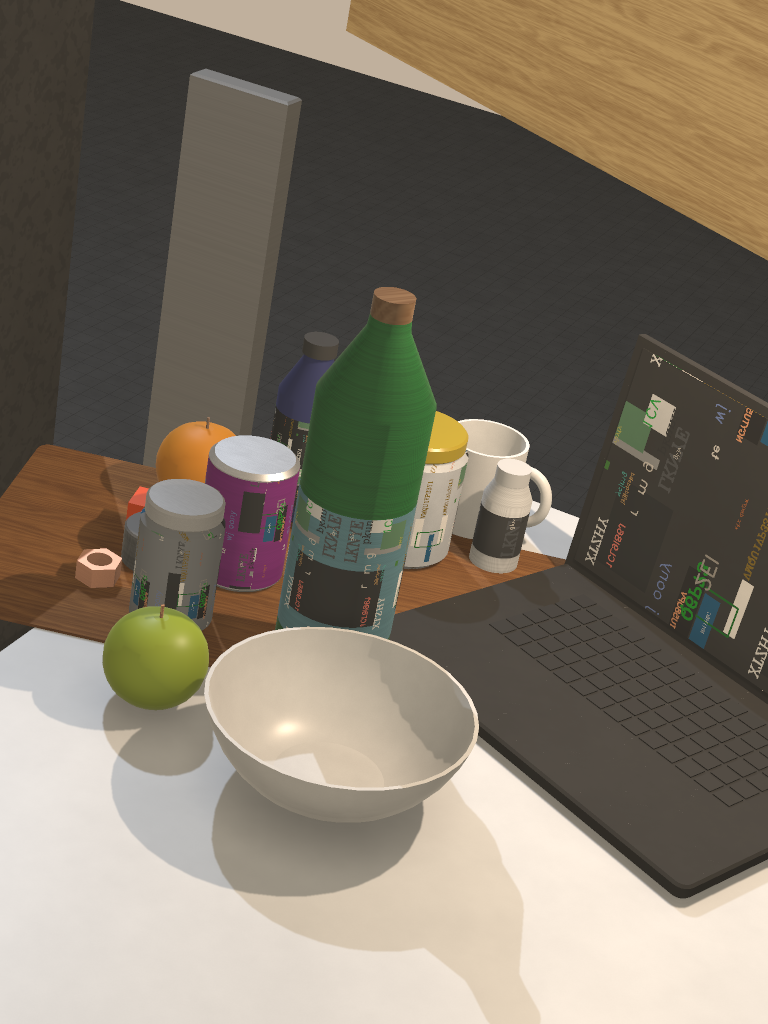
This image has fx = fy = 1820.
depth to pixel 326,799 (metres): 1.2
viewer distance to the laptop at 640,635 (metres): 1.5
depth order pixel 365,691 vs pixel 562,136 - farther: pixel 562,136
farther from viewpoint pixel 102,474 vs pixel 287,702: pixel 102,474
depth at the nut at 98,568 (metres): 1.4
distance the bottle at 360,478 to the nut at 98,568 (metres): 0.3
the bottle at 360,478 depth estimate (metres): 1.3
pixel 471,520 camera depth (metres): 1.6
